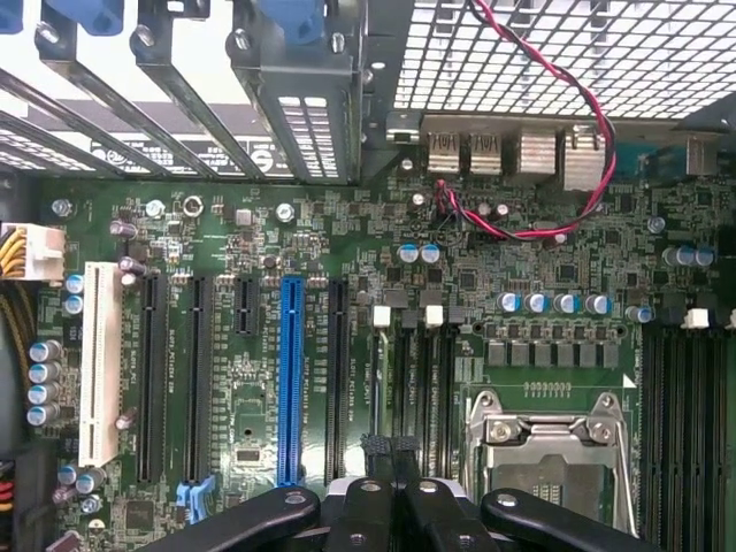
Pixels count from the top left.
(1) From where this photo was taken, how far away is the CPU socket located at (546,454)? (in m) Use a full sentence.
Solution: The range from the camera to the CPU socket located at (546,454) is 0.202 m.
(2) How much distance separates the camera from the spot at (688,439)? (in m) Use a full sentence.
Solution: In camera coordinates, the spot at (688,439) has a depth of 0.205 m.
(3) Tell me the distance between the camera and the spot at (652,129). (in m) Use a full sentence.
Solution: In this image, the depth of the spot at (652,129) is roughly 0.178 m.
(4) Say the depth of the spot at (614,419). (in m) Use a full sentence.
Solution: The photo places the spot at (614,419) at a depth of 0.203 m.
